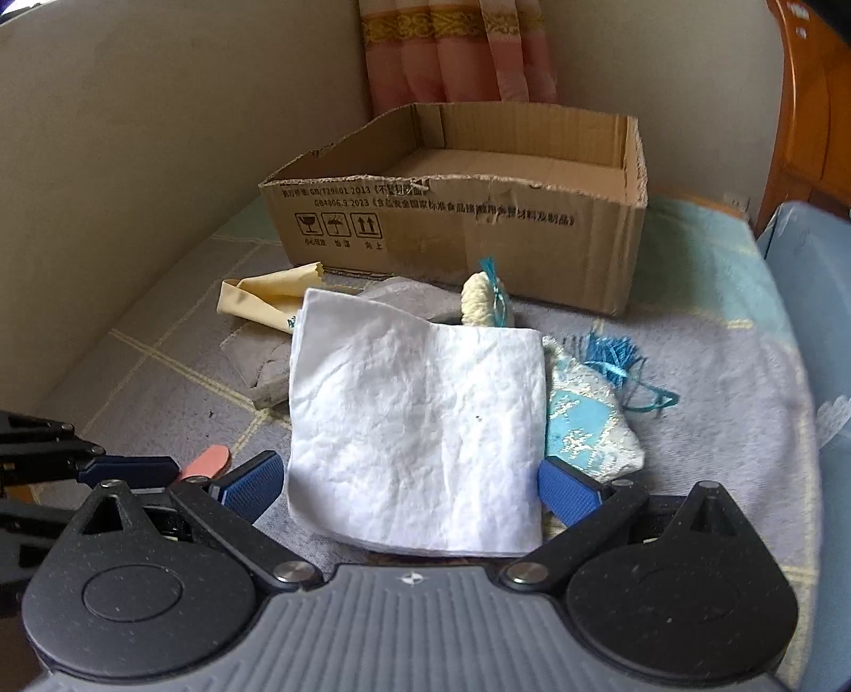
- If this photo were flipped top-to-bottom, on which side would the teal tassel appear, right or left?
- Right.
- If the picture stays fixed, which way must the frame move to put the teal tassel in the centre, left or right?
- Right.
